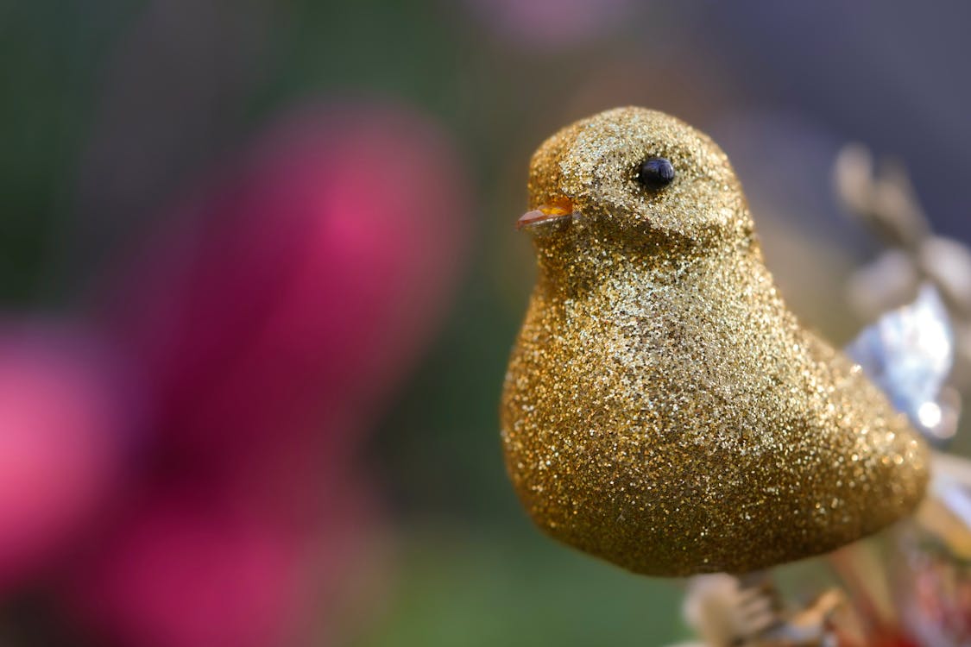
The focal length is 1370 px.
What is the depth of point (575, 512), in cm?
10.4
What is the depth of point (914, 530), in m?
0.120
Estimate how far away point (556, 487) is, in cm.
10.4
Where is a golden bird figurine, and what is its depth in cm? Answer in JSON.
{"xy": [684, 372], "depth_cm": 10.1}
